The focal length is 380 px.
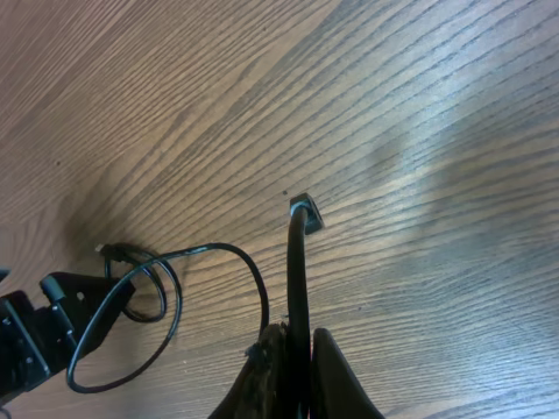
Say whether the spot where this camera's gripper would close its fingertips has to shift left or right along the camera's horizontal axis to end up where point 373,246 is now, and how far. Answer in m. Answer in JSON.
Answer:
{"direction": "right", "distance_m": 0.060}

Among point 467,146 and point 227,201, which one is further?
point 227,201

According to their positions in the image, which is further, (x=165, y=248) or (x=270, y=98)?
(x=165, y=248)

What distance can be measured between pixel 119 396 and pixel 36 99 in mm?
333

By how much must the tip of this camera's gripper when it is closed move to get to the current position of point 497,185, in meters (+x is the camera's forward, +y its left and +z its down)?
(0.124, -0.125, -0.049)

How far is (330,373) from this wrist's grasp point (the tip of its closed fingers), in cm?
2.8

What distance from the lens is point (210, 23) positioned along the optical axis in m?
0.282

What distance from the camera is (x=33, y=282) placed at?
46.6 cm

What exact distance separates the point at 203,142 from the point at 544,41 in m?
0.238

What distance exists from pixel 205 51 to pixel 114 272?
24.0 centimetres

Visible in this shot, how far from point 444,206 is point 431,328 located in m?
0.089

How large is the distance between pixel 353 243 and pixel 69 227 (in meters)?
0.309

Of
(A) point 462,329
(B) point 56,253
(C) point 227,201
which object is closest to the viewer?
(A) point 462,329

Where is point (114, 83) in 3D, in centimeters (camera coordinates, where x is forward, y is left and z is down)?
(33.8, 14.3, -11.0)

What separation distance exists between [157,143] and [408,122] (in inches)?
8.25

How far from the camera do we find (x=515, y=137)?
20.9cm

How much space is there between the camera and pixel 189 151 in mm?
318

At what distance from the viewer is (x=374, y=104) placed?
241 mm

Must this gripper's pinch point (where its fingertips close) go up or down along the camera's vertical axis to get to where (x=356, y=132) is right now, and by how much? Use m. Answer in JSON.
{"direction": "up", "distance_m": 0.086}

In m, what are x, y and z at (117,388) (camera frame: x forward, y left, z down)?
(0.443, 0.185, 0.204)

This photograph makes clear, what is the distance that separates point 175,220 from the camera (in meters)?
0.342

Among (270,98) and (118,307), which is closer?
(270,98)

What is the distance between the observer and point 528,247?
219mm

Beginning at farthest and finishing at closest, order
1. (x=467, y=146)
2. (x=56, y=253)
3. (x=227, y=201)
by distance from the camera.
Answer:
1. (x=56, y=253)
2. (x=227, y=201)
3. (x=467, y=146)

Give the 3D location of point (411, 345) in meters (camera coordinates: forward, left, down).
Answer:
(0.268, -0.096, 0.099)

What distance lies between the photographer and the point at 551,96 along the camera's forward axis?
0.644ft

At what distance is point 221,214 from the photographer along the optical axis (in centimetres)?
31.8
